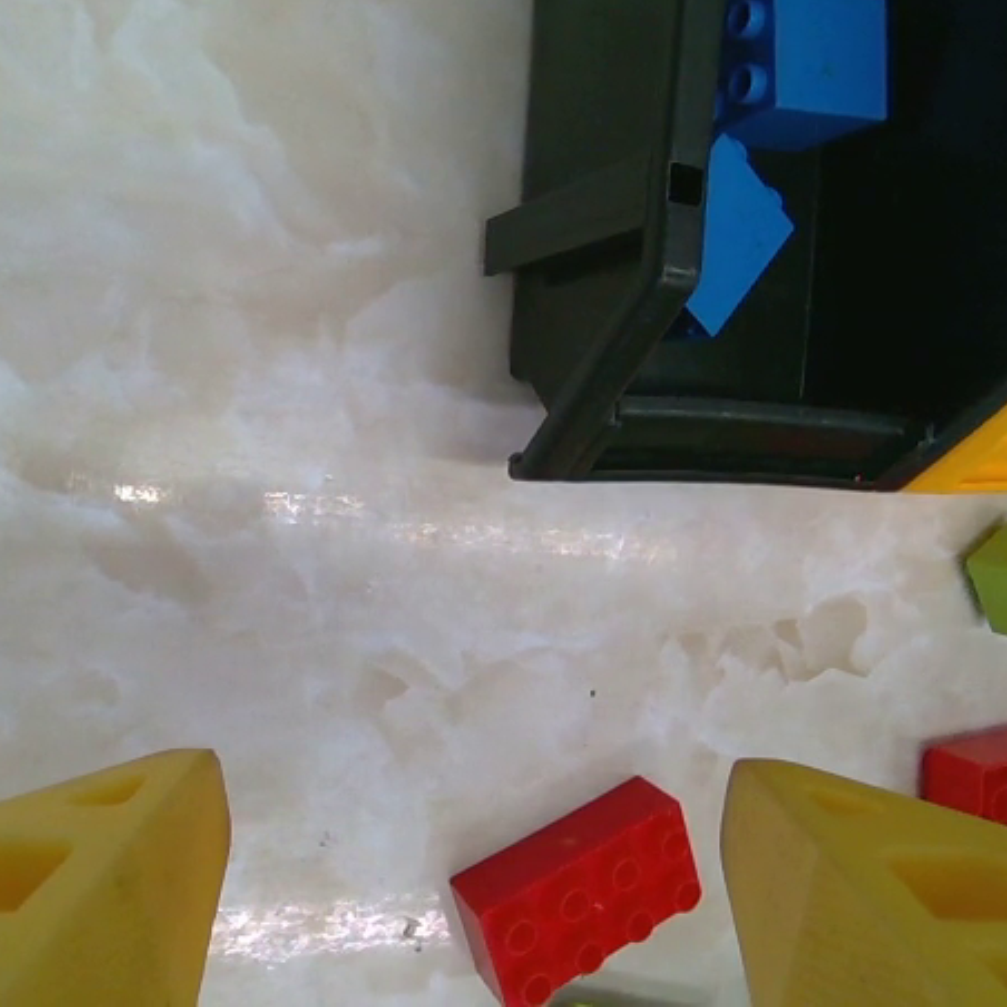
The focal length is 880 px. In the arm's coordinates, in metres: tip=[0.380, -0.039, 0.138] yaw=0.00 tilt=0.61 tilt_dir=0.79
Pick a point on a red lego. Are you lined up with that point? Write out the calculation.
Red lego: at (580, 890)
Spot straight below the gripper: (241, 606)
Error right in the image: about 0.083 m
Error up in the image: about -0.077 m
Image right, in the arm's axes = (cos(yaw), sin(yaw)) = (cos(0.00), sin(0.00)) = (1.000, 0.000)
Image up, in the arm's axes = (-sin(yaw), cos(yaw)) = (0.000, 1.000)
Move = error right * image right + error up * image up = 0.083 * (1.000, 0.000) + (-0.077) * (0.000, 1.000) = (0.083, -0.077) m
Goal = tip + move = (0.380, -0.039) + (0.083, -0.077) = (0.463, -0.116) m
Length of the move = sqrt(0.083^2 + (-0.077)^2) = 0.113 m
Lined up (within 0.02 m)? 0.113 >= 0.02, so no
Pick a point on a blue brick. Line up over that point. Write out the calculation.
Blue brick: at (807, 47)
Spot straight below the gripper: (241, 606)
Error right in the image: about 0.131 m
Error up in the image: about 0.138 m
Image right, in the arm's axes = (cos(yaw), sin(yaw)) = (cos(0.00), sin(0.00)) = (1.000, 0.000)
Image up, in the arm's axes = (-sin(yaw), cos(yaw)) = (0.000, 1.000)
Move = error right * image right + error up * image up = 0.131 * (1.000, 0.000) + 0.138 * (0.000, 1.000) = (0.131, 0.138) m
Goal = tip + move = (0.380, -0.039) + (0.131, 0.138) = (0.511, 0.099) m
Length of the move = sqrt(0.131^2 + 0.138^2) = 0.190 m
Lined up before the move (within 0.02 m)? 0.190 >= 0.02, so no
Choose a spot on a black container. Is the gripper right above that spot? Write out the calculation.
Black container: at (925, 284)
Spot straight below the gripper: (241, 606)
Error right in the image: about 0.167 m
Error up in the image: about 0.081 m
Image right, in the arm's axes = (cos(yaw), sin(yaw)) = (cos(0.00), sin(0.00)) = (1.000, 0.000)
Image up, in the arm's axes = (-sin(yaw), cos(yaw)) = (0.000, 1.000)
Move = error right * image right + error up * image up = 0.167 * (1.000, 0.000) + 0.081 * (0.000, 1.000) = (0.167, 0.081) m
Goal = tip + move = (0.380, -0.039) + (0.167, 0.081) = (0.547, 0.042) m
Length of the move = sqrt(0.167^2 + 0.081^2) = 0.186 m
Lined up (within 0.02 m)? 0.186 >= 0.02, so no
